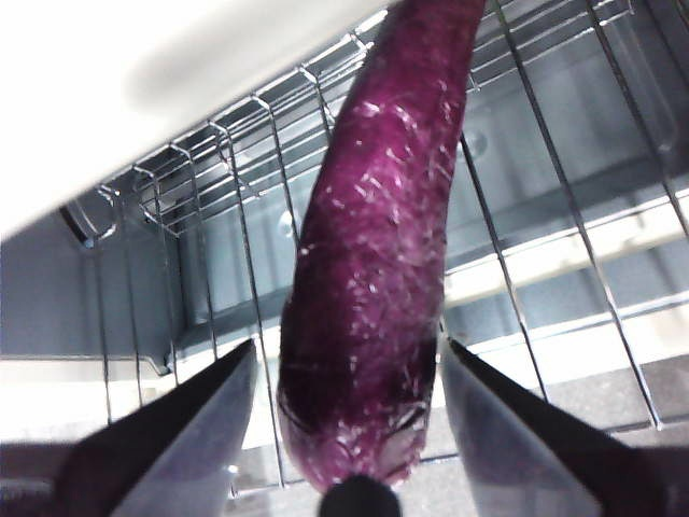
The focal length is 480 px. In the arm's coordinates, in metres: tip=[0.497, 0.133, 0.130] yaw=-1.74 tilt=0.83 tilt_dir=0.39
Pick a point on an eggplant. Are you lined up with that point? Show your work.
Eggplant: pixel (371, 270)
Spot straight below the gripper: (352, 350)
Gap right in the picture ~ 0.020 m
Gap up in the picture ~ 0.014 m
Picture right, in the arm's axes = (cos(yaw), sin(yaw)) = (cos(-1.74), sin(-1.74)) = (-0.168, -0.986)
Picture up, in the arm's axes = (-sin(yaw), cos(yaw)) = (0.986, -0.168)
Move = gap right * picture right + gap up * picture up = 0.020 * (-0.168, -0.986) + 0.014 * (0.986, -0.168) = (0.010, -0.022) m
New position = tip + move = (0.497, 0.133) + (0.010, -0.022) = (0.507, 0.111) m
Length of the move = sqrt(0.010**2 + (-0.022)**2) = 0.024 m
Lined up (within 0.02 m)? 0.024 >= 0.02, so no
